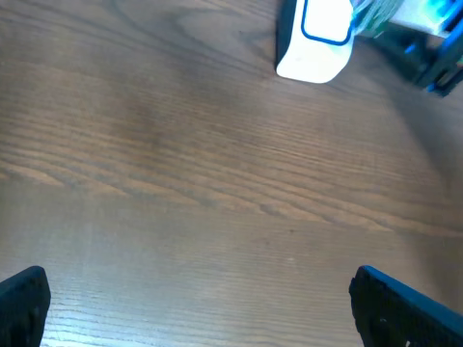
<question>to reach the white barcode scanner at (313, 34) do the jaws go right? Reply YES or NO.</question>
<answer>YES</answer>
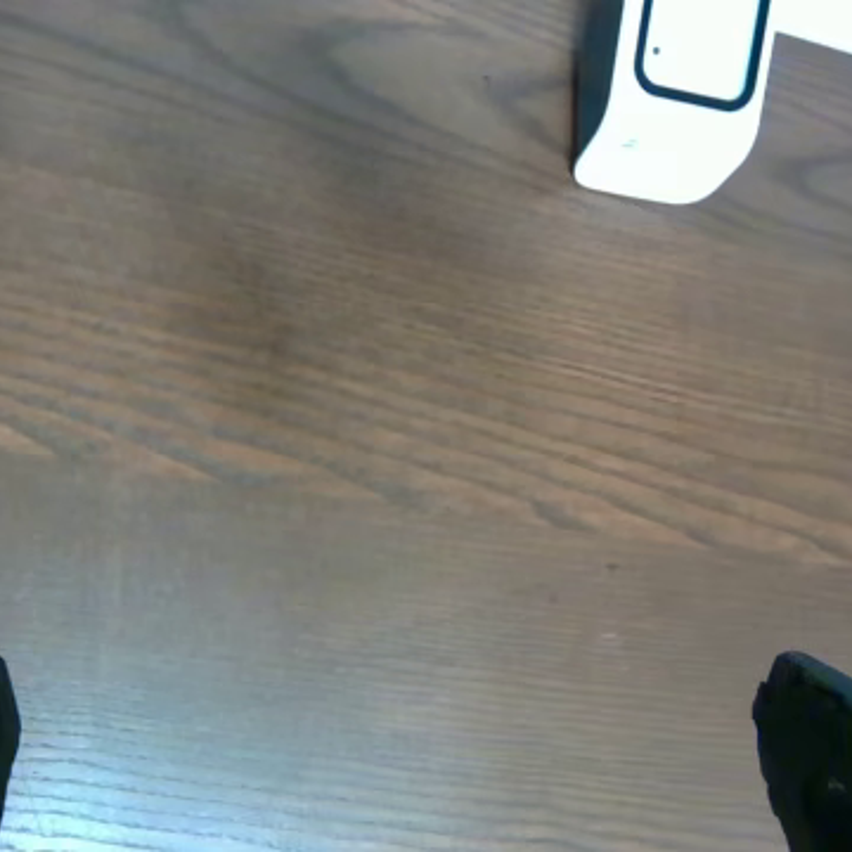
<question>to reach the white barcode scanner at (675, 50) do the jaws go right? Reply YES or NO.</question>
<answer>YES</answer>
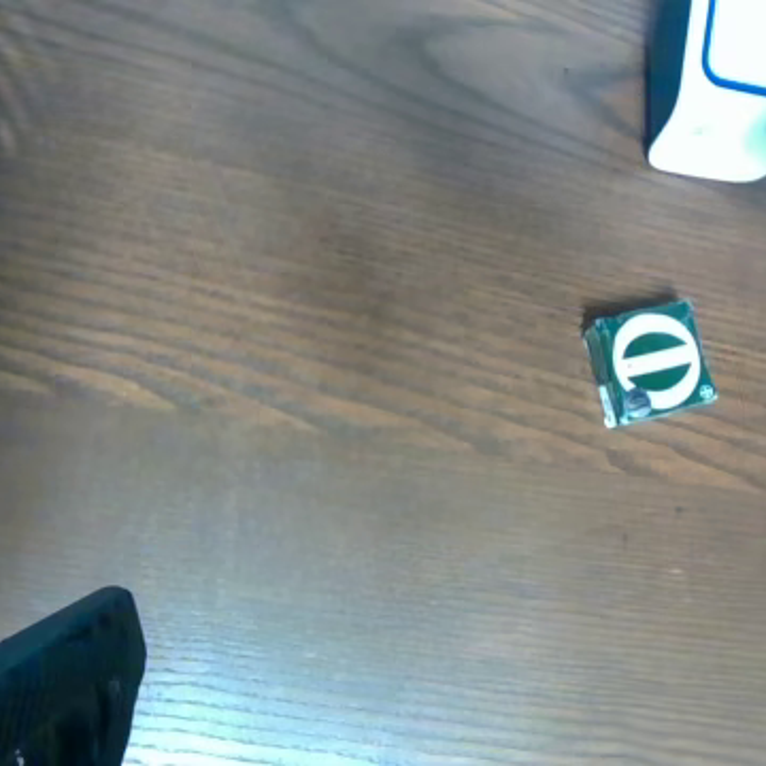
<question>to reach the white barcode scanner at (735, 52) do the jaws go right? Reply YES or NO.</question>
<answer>YES</answer>
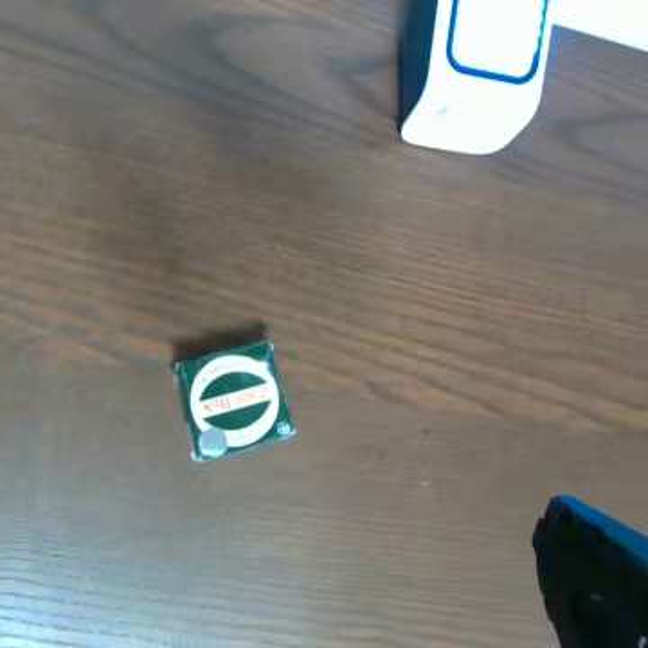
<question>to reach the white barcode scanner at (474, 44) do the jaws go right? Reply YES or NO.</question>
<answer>YES</answer>
